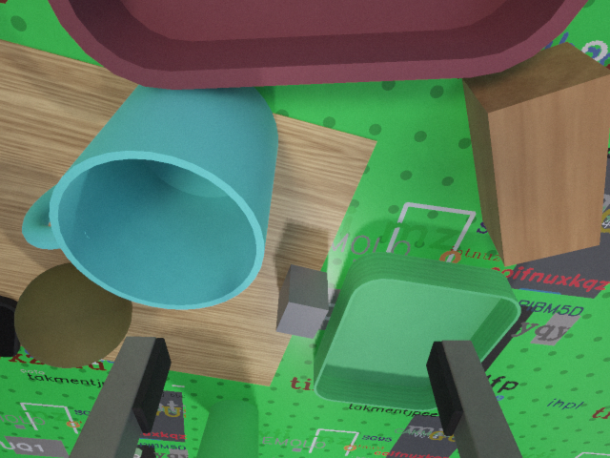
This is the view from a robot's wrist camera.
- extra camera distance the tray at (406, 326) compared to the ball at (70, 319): 84 millimeters
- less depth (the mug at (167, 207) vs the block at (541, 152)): the block
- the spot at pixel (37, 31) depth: 194 millimeters
